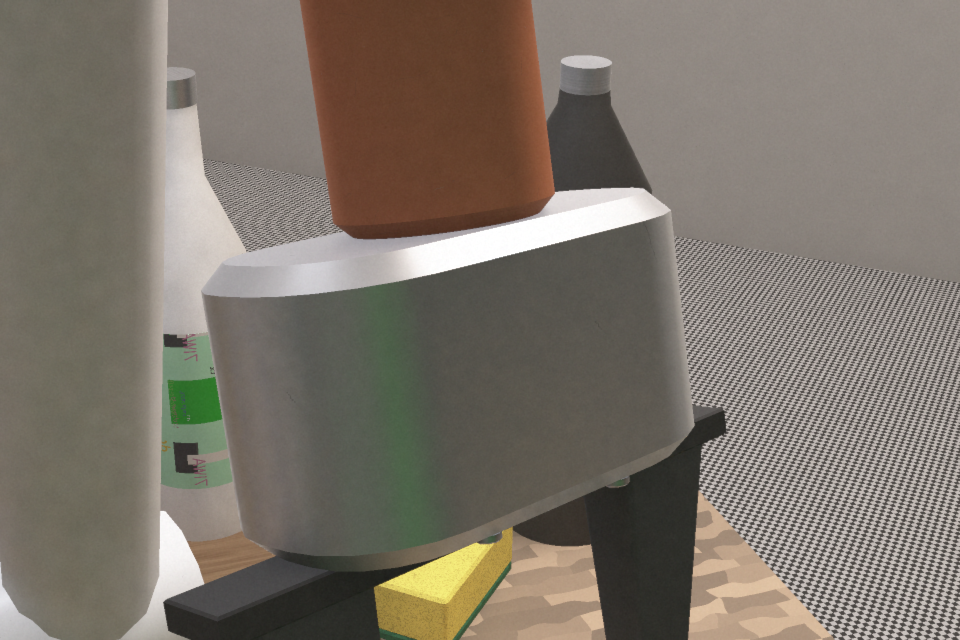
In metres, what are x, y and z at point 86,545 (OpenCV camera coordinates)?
(-0.143, 0.082, 0.505)

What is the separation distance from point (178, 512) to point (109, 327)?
18.47 inches

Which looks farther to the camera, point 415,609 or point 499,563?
point 499,563

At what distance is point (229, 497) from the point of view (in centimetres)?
90.0

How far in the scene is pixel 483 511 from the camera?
231mm

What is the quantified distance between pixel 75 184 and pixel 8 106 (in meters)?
0.030

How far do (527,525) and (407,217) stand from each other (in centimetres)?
69.3

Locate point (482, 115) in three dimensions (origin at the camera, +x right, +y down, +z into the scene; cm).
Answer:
(0.0, -3.5, 23.6)

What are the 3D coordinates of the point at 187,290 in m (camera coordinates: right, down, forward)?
(-0.175, -0.018, 0.830)

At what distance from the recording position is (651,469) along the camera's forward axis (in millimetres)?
289

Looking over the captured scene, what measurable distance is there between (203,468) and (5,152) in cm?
49.8

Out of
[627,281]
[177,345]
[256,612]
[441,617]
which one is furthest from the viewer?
[177,345]

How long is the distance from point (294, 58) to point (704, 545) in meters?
2.767

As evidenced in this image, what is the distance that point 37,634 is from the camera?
0.531m

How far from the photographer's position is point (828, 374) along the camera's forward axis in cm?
263.7

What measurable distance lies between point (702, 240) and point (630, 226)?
119.44 inches

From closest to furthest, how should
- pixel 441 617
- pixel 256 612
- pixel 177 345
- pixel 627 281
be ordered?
pixel 256 612
pixel 627 281
pixel 441 617
pixel 177 345

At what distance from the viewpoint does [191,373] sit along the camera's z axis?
854mm

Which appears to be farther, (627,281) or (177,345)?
(177,345)

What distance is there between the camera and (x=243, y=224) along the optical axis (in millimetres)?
3292

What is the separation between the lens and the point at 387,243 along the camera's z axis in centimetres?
23.6

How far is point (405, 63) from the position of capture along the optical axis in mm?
233
